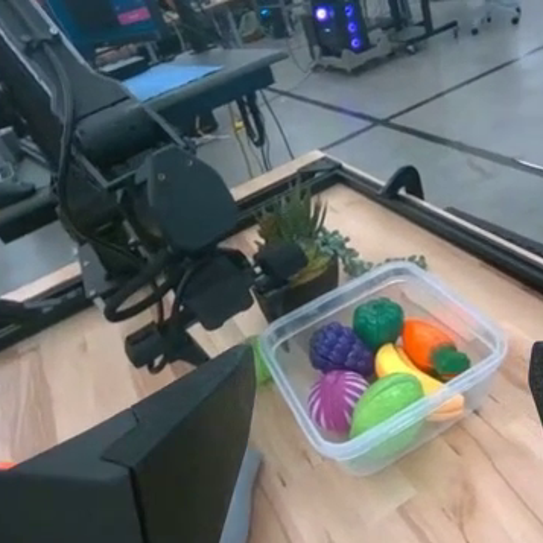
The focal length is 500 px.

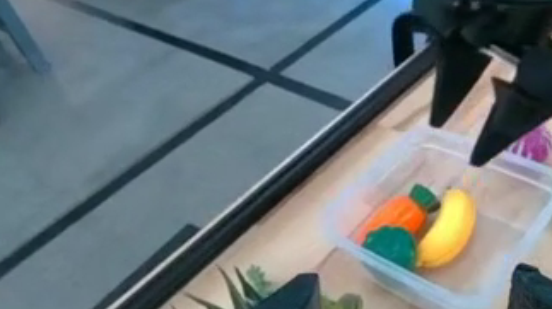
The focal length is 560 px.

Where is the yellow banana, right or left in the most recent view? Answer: Right.
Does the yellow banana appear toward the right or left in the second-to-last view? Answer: Right.
